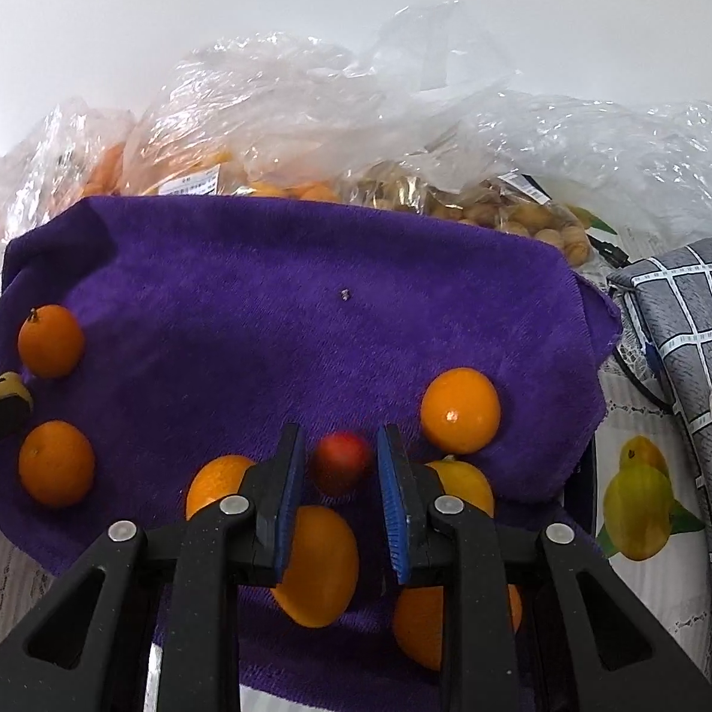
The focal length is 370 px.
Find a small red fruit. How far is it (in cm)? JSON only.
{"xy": [341, 462], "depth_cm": 11.1}
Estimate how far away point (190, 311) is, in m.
0.190
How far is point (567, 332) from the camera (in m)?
0.140
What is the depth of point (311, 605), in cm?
8.9
